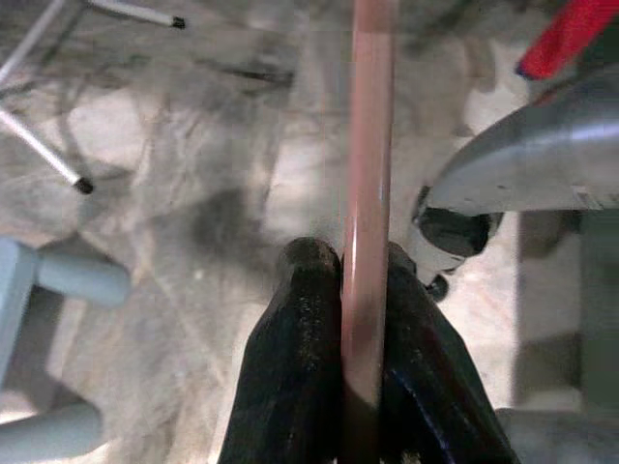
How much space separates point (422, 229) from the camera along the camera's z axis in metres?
0.519

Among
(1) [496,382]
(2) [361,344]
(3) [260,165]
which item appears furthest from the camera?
(3) [260,165]

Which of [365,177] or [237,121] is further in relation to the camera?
[237,121]

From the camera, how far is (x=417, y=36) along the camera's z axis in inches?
39.97

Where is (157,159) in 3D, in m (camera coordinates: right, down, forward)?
(-0.348, -0.161, 0.879)

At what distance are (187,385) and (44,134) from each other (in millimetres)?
663

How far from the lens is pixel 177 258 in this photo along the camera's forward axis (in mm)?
805

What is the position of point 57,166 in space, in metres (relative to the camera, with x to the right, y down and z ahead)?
(-0.537, -0.137, 0.822)

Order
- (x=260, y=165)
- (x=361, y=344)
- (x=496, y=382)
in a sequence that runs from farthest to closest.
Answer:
1. (x=260, y=165)
2. (x=496, y=382)
3. (x=361, y=344)

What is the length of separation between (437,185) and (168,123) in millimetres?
685

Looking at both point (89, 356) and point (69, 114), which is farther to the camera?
point (69, 114)

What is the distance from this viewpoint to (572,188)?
314 millimetres

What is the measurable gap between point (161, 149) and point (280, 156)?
0.272 metres

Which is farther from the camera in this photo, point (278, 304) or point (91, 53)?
point (91, 53)

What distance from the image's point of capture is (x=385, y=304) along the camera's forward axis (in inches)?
2.46

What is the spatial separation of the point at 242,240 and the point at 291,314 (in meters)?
0.768

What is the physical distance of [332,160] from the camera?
0.884 meters

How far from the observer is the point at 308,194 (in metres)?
0.856

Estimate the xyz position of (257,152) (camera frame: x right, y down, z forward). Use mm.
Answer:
(-122, -180, 887)

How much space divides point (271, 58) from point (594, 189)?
842 mm

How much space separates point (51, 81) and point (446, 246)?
0.992 m

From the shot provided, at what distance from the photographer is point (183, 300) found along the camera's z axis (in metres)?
0.778

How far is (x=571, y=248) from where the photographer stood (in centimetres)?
82.8
